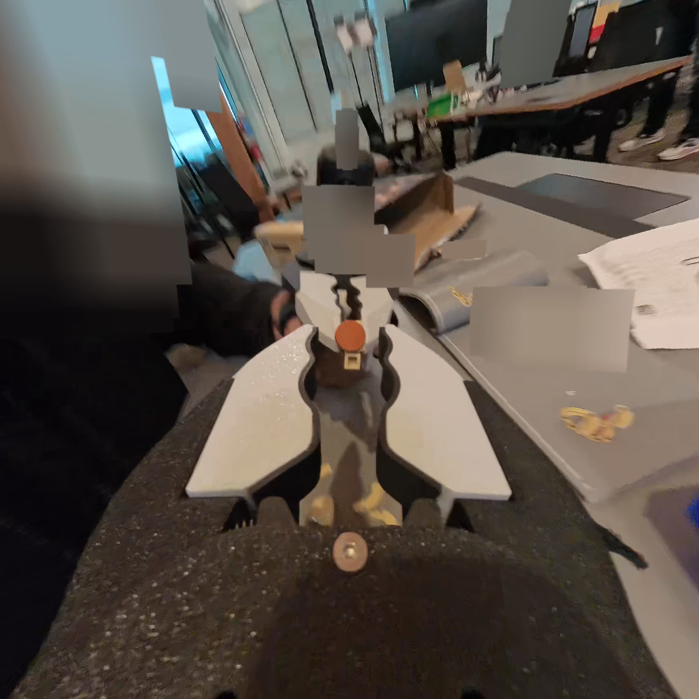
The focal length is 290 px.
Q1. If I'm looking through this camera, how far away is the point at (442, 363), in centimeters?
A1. 10.3 centimeters.

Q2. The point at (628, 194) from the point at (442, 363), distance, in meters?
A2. 0.554 meters.

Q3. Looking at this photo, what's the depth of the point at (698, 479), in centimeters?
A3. 17.0 centimeters.

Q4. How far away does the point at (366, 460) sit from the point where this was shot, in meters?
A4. 0.236 meters.

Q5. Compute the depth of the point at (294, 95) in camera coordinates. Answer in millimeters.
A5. 4862 millimeters.

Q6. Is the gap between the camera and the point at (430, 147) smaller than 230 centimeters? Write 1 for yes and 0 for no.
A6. 0

